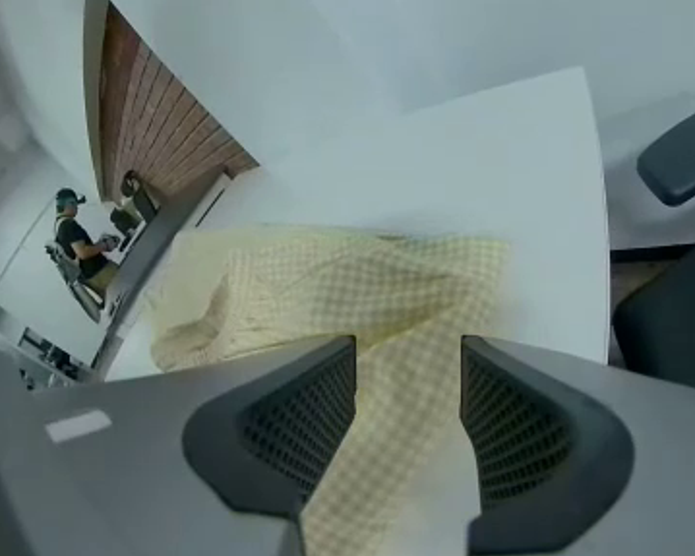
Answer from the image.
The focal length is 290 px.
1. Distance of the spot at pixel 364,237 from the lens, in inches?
9.4 in
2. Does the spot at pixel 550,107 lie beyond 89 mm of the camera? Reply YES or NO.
YES
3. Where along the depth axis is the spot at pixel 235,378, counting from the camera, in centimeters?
8.4 cm
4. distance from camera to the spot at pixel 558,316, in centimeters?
12.2 cm
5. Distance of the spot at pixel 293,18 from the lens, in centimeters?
26.8 cm
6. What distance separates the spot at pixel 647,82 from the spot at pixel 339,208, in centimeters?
52.9 cm
